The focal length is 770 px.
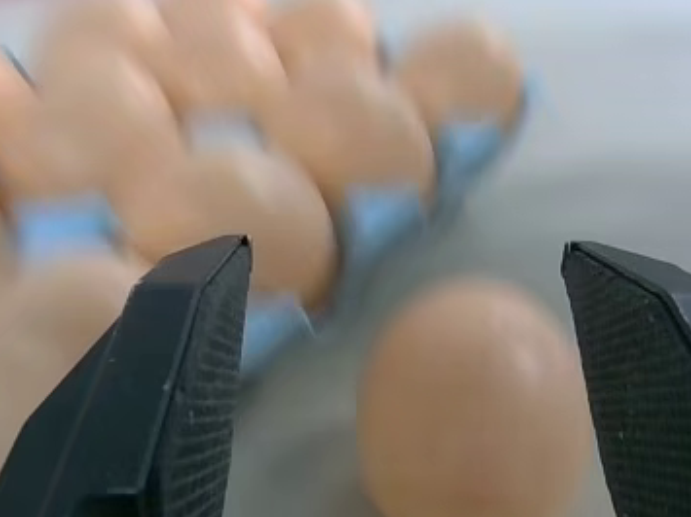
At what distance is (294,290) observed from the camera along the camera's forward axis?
0.163m

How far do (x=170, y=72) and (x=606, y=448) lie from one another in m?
0.160

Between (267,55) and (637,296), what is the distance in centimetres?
16.2

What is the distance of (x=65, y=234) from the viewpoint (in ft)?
0.513

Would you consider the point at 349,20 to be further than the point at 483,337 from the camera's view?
Yes

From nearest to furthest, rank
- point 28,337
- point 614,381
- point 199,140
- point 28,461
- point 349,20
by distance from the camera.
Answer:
point 28,461
point 614,381
point 28,337
point 199,140
point 349,20

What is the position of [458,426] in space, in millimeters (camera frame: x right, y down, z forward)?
(18, 27, 123)

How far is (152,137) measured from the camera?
181 mm

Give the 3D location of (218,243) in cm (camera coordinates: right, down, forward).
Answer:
(-1.7, -0.2, 10.5)

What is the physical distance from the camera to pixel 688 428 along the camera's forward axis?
0.069 metres

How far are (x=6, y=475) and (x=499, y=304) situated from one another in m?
0.094

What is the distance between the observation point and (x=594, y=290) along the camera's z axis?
9.6 cm

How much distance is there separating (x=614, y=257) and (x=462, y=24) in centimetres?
14.9

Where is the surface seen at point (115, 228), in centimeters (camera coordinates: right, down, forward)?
(-4.8, -0.6, 16.1)

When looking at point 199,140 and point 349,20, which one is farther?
point 349,20

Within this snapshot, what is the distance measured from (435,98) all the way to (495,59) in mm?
23

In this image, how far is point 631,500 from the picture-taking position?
8.2 cm

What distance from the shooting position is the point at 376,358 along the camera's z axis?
14.4 centimetres

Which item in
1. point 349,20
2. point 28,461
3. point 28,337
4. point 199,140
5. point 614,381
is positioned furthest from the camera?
point 349,20

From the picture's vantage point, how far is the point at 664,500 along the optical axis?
74mm

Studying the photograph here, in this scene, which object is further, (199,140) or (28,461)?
(199,140)

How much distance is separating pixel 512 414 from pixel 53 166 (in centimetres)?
11.7

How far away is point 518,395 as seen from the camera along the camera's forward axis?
12.2 centimetres
